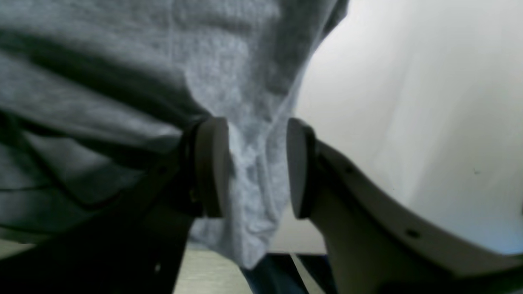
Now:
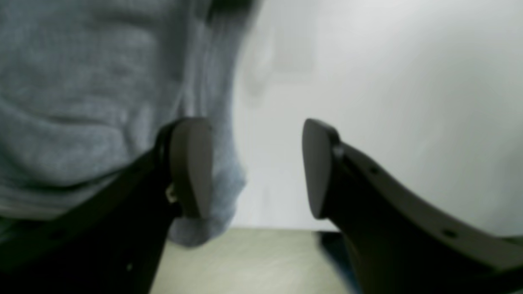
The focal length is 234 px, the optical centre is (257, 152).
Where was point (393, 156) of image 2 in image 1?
hidden
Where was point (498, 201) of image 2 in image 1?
hidden
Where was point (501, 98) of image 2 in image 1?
[413, 141]
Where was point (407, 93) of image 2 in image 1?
[353, 127]
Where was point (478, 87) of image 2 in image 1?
[400, 129]
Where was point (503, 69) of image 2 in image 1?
[416, 118]
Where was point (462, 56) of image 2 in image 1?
[393, 103]
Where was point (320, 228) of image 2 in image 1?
[268, 248]
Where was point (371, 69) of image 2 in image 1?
[330, 101]
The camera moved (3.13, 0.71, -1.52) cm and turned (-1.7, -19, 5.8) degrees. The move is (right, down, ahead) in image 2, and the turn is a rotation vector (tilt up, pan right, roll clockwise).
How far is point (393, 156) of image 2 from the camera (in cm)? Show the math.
In image 1: hidden, so can't triangulate
Estimated depth ≈ 21.2 cm
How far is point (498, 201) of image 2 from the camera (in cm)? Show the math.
In image 1: hidden, so can't triangulate
Estimated depth ≈ 23.0 cm
